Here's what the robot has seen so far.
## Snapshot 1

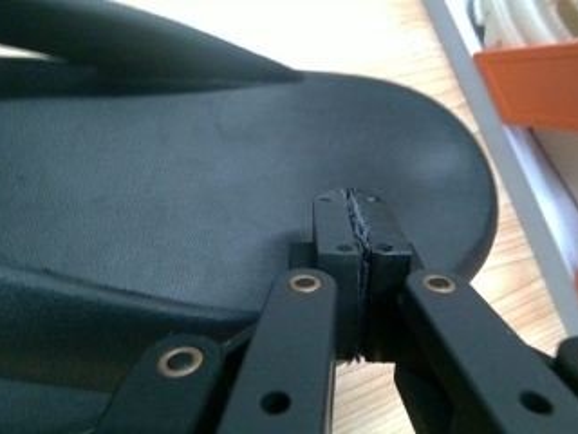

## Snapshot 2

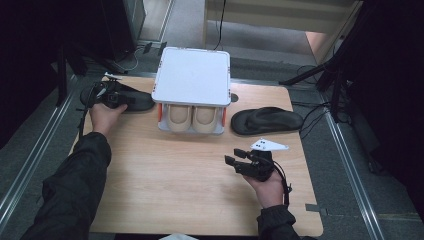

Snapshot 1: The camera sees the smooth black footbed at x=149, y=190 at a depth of 9.9 centimeters.
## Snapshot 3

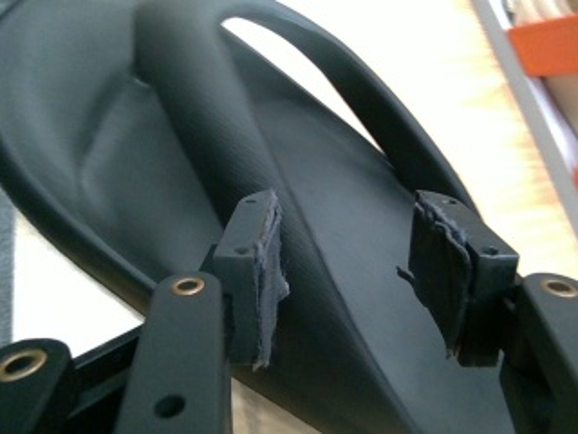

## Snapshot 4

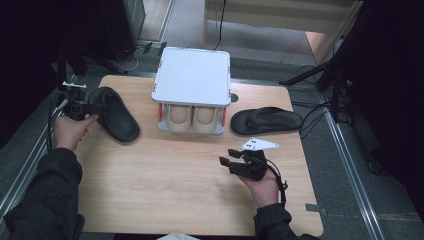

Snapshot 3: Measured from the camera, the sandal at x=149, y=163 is 16.4 centimeters away.
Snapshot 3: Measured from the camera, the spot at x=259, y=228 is 8.5 centimeters away.
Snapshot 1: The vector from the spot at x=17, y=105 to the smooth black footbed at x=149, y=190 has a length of 4.5 centimeters.
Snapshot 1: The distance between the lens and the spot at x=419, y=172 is 12.5 centimeters.
